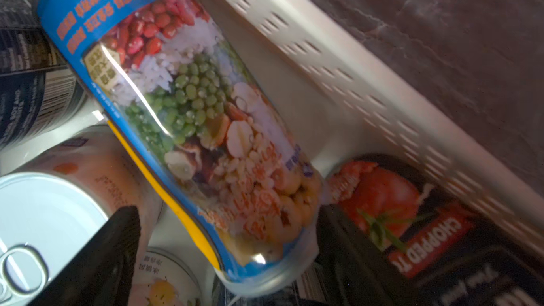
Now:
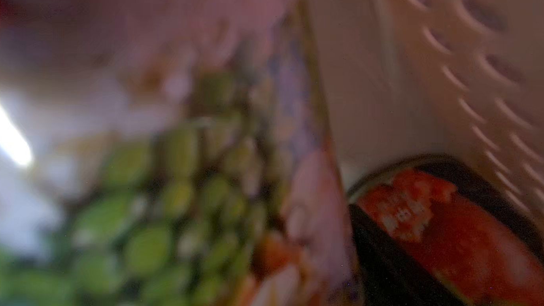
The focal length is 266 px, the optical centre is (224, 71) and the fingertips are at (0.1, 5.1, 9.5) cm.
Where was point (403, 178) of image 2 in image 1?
[346, 166]
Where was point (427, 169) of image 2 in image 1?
[363, 159]
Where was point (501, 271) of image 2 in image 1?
[392, 196]
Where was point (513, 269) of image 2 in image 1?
[399, 194]
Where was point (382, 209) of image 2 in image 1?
[333, 188]
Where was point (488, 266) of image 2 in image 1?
[385, 196]
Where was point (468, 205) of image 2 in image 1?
[382, 170]
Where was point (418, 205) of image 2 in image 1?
[352, 178]
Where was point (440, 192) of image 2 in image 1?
[366, 167]
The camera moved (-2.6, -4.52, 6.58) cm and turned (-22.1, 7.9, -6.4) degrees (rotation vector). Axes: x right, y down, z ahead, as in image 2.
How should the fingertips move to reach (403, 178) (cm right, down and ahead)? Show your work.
Match in image 1: (346, 166)
Lens distortion: small
Corrected for the turn = (346, 166) rotated by (22.1, -7.9, 6.4) degrees = (293, 67)
Parallax in y = 67 - 178 = -111 px
Pixels from centre = 67 - 71 = -4 px
Depth = (focal length * move down - pixels from centre * move ahead) / parallax = (266 * (-4.52) - (-4) * 6.58) / (-111) = (-1202.32 - (-26.32)) / (-111) = -1176 / (-111) = 10.6 cm
Right of the camera: about 7.2 cm
Down from the camera: about 4.0 cm
Offset = (right, down, depth) - fingertips = (7.2, 4.0, 10.6) - (0.1, 5.1, 9.5) = (7.1, -1.1, 1.1) cm
Would closing now pinch that exact spot? no
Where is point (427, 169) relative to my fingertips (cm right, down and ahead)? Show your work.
Match in image 1: (363, 159)
Lens distortion: small
Corrected for the turn = (363, 159) rotated by (22.1, -7.9, 6.4) degrees = (309, 63)
Parallax in x = 309 - 427 = -118 px
Pixels from centre = 309 - 224 = 85 px
Depth = (focal length * move right - pixels from centre * move ahead) / parallax = (266 * (-2.6) - 85 * 6.58) / (-118) = (-691.6 - 559.3) / (-118) = -1250.9 / (-118) = 10.6 cm
Right of the camera: about 8.1 cm
Down from the camera: about 3.7 cm
Offset = (right, down, depth) - fingertips = (8.1, 3.7, 10.6) - (0.1, 5.1, 9.5) = (8.0, -1.4, 1.1) cm
Would closing now pinch that exact spot? no
